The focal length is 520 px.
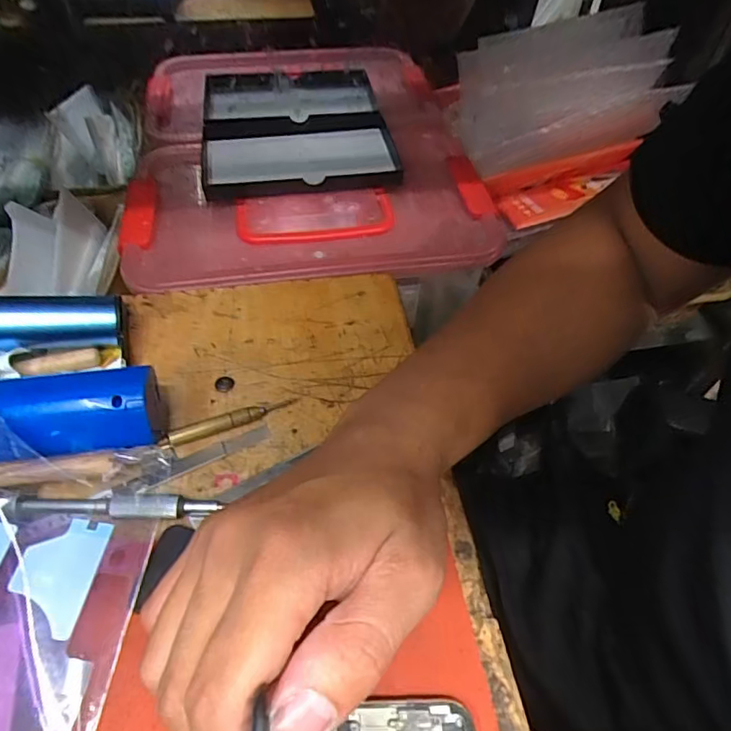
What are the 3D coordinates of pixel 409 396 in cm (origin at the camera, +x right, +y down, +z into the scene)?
(2.1, 1.4, 24.7)

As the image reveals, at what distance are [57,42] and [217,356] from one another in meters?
0.484

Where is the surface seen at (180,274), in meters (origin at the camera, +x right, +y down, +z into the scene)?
(-0.140, -0.069, 0.395)

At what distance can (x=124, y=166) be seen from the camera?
56.6 cm

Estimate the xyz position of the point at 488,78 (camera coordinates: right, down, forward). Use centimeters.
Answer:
(11.2, -26.1, 47.6)

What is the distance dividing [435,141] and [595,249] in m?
0.280

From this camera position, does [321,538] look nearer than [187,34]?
Yes

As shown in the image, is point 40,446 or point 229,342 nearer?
point 40,446

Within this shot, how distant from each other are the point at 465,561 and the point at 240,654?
0.129m

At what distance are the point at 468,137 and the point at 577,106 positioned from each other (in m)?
0.120

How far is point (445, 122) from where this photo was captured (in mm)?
561

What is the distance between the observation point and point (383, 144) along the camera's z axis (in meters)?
0.498

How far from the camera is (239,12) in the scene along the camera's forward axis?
636 mm

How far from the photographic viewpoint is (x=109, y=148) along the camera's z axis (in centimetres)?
55.1

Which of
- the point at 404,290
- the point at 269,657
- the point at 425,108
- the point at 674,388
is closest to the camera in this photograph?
the point at 269,657

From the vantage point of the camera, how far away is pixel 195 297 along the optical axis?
343mm

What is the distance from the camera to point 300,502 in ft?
0.588

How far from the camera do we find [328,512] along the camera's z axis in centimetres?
17.6

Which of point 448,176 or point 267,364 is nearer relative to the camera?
point 267,364

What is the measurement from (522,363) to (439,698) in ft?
0.524

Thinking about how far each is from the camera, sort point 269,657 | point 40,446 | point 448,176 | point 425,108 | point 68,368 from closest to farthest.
point 269,657 < point 40,446 < point 68,368 < point 448,176 < point 425,108

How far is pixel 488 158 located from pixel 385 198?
129 millimetres

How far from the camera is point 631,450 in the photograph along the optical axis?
458 millimetres
